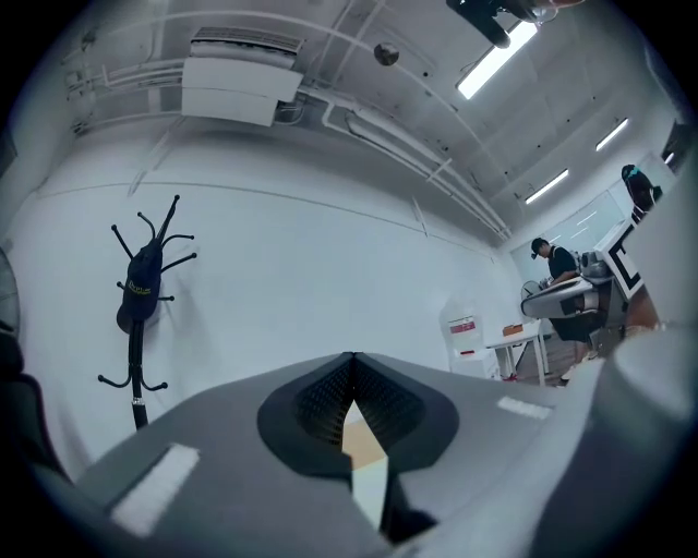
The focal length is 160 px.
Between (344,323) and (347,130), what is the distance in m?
1.501

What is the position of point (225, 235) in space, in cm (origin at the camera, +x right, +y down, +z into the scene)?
(-65.6, -21.3, 72.5)

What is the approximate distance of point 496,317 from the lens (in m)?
1.818

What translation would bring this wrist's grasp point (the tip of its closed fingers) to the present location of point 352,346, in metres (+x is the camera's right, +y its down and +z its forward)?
(0.002, 0.307, 0.702)

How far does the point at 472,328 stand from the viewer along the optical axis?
99.6cm

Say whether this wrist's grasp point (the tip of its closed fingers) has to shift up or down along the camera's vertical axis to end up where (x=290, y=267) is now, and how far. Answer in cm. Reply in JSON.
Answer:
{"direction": "up", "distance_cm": 10.1}

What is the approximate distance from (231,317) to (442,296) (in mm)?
1509

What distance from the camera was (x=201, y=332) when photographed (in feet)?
1.722

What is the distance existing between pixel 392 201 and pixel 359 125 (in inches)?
31.36

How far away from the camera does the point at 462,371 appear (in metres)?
0.951

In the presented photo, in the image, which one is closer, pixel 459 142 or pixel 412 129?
pixel 412 129

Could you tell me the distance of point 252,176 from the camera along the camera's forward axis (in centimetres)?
95.7

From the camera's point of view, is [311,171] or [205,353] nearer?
[205,353]

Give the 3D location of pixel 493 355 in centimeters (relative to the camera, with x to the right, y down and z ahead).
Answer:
(107.6, 60.0, 93.9)

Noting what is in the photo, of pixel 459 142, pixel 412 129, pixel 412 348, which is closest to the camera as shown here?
pixel 412 348

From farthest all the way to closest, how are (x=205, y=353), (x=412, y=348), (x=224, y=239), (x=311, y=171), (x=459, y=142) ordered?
(x=459, y=142), (x=311, y=171), (x=412, y=348), (x=224, y=239), (x=205, y=353)

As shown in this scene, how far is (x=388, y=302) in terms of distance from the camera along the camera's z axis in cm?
104.0

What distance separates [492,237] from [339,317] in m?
4.676

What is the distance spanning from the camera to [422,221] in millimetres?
1739

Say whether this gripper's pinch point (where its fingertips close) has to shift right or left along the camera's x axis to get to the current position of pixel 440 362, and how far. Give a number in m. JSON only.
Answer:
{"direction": "right", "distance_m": 0.638}

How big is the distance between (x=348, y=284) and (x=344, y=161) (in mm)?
1441

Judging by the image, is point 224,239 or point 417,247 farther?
point 417,247

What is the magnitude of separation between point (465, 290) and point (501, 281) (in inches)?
74.42

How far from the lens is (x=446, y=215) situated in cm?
227.9

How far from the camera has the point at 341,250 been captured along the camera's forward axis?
104.0 centimetres

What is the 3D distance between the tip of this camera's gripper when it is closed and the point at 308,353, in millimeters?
696

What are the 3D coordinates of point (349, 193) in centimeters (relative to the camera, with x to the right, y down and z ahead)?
(-1.1, -72.5, 134.2)
